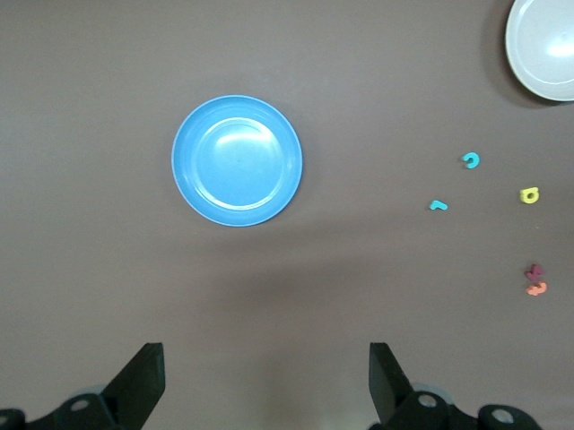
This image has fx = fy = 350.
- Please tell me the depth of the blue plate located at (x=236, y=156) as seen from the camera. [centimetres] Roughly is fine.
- 54 centimetres or so.
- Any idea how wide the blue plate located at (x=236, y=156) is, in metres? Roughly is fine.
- Something like 0.20 metres.
